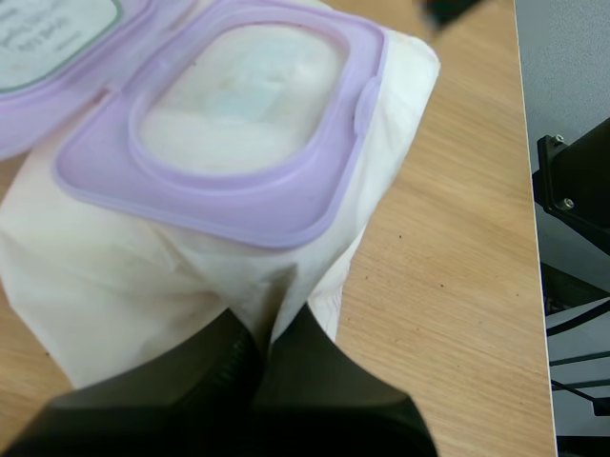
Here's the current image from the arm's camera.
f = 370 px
Of the bench seen at column 448, row 268 and point column 78, row 348, the one nearer the lens is point column 78, row 348.
The straight-line distance between the bench seen at column 448, row 268 and point column 522, row 248 is 6.7 centimeters.
Given point column 348, row 288 and point column 522, row 248, the farther one from the lens is point column 522, row 248.
The segment joining point column 405, row 276 and point column 445, row 345 has a length of 3.8 centimeters.
From the viewpoint of this photo, point column 432, row 187 is 23.2 centimeters away.
Point column 485, row 90 has a depth from the camera of 31.4 centimeters.
From where the picture was taken, point column 405, row 276 is about 19.2 centimeters away.
Looking through the camera, point column 445, row 345 is about 18.1 centimeters away.
